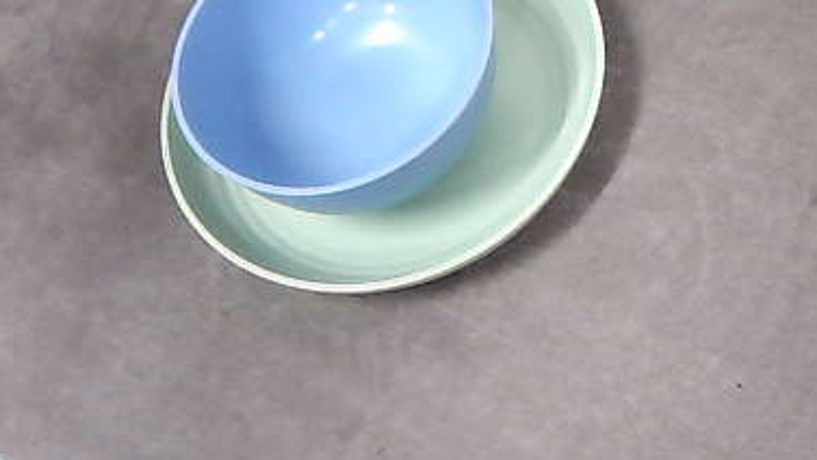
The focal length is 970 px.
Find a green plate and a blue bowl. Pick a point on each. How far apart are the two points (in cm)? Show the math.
Green plate: pixel (549, 40), depth: about 42.7 cm
Blue bowl: pixel (332, 66), depth: about 44.0 cm
Difference in the image plane: about 9.8 cm
Depth difference = 44.0 - 42.7 = 1.3 cm
Straight-line distance = sqrt(difference in the image plane^2 + depth difference^2) = sqrt(9.8^2 + 1.3^2) = 9.9 cm
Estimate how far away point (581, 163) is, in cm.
41.8
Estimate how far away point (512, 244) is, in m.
0.41
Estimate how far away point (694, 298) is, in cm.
38.7
